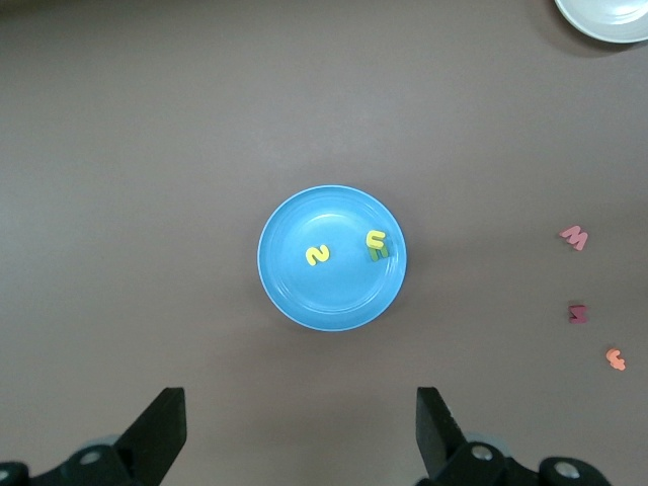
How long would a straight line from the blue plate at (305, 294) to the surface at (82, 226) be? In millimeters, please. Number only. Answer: 330
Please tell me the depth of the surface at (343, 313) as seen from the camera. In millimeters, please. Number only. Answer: 544
